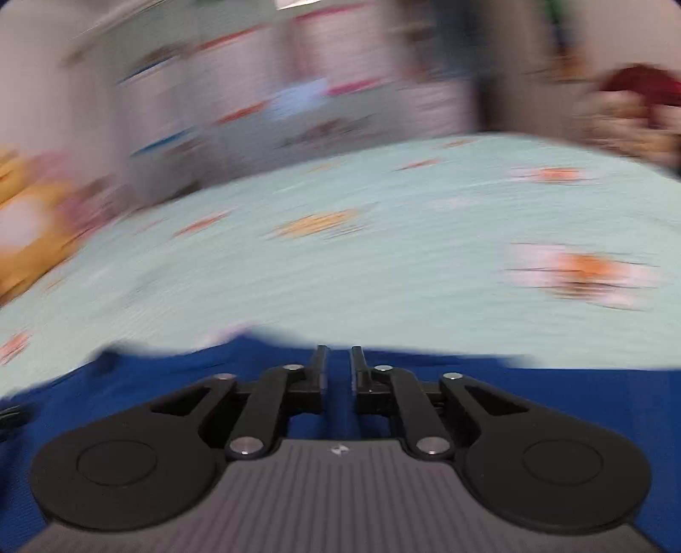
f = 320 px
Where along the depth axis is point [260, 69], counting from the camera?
approx. 1693 millimeters

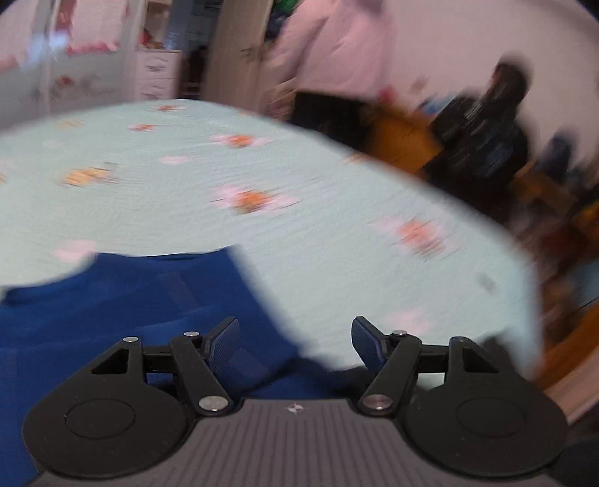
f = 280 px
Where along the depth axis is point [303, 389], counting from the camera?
approx. 214 millimeters

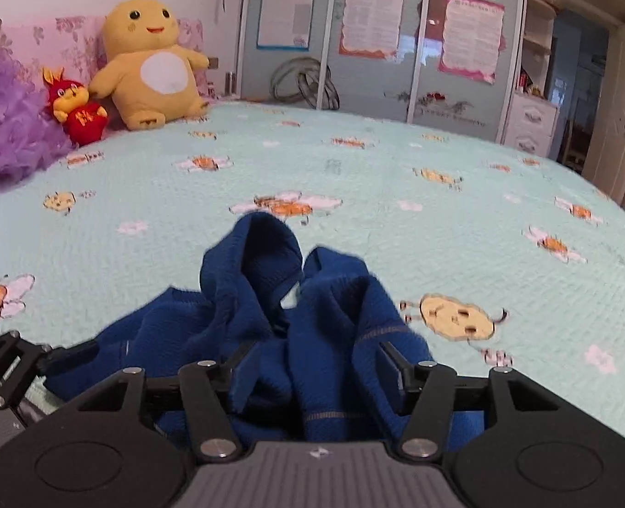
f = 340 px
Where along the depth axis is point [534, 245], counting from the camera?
approx. 542 millimeters

